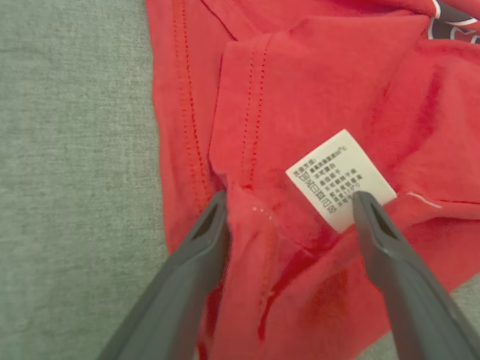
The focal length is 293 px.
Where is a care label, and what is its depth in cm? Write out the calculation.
Location: (340, 175)
Endpoints: (312, 205), (371, 160)
Size in pixels = sqrt((371 - 312)**2 + (205 - 160)**2) = 74 px
Physical size ~ 2.7 cm
Depth = focal length * physical size / size in pixels = 293 * 2.7 / 74 = 10.7 cm
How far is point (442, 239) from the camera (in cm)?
13.8
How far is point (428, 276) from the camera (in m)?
0.07
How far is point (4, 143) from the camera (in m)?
0.09
